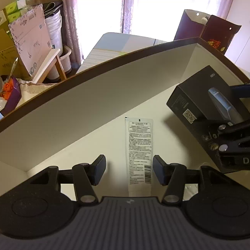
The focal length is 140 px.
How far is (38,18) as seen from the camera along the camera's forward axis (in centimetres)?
60.7

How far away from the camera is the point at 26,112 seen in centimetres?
11.1

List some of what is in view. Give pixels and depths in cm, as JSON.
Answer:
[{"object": "black shaver box", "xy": [198, 100], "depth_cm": 13.8}, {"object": "white printed tube", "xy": [140, 150], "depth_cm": 19.5}, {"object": "dark red gift bag", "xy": [219, 32], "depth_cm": 16.1}]

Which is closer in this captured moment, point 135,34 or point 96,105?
point 96,105

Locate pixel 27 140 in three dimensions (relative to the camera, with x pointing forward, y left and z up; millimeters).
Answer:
(135, 112, -18)

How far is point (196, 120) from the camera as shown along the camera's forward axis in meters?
0.14

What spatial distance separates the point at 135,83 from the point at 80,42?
4.303 feet

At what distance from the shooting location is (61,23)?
89.8 cm

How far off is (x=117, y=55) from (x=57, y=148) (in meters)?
0.25

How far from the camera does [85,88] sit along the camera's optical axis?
0.14m

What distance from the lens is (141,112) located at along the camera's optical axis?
24.1 cm

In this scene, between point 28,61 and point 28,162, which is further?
point 28,61

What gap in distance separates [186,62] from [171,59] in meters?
0.06

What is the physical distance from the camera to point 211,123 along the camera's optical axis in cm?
12.2

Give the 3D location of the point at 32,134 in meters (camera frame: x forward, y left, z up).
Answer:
(0.135, 0.103, -0.011)

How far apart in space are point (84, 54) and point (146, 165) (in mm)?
1433

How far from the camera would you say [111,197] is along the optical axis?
62 millimetres

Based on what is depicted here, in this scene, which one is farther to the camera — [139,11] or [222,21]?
[139,11]
